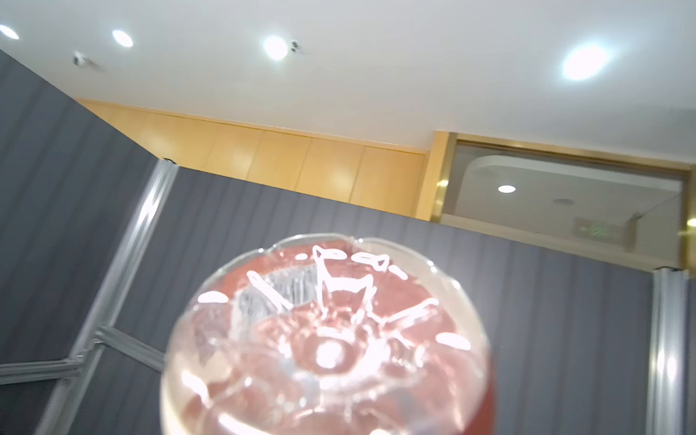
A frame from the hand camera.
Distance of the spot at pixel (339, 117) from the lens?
94.0 inches
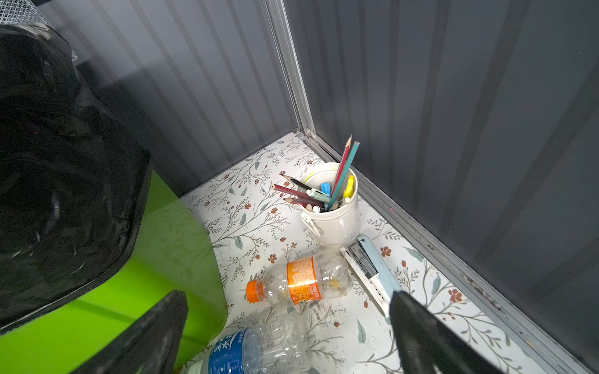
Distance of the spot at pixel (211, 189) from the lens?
23.1 inches
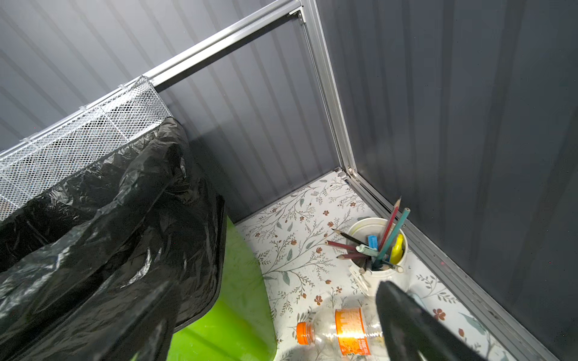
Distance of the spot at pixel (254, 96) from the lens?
21.2 inches
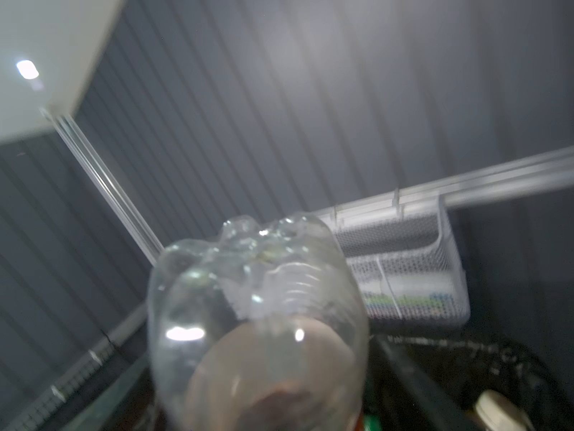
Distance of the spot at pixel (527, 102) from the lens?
10.4 inches
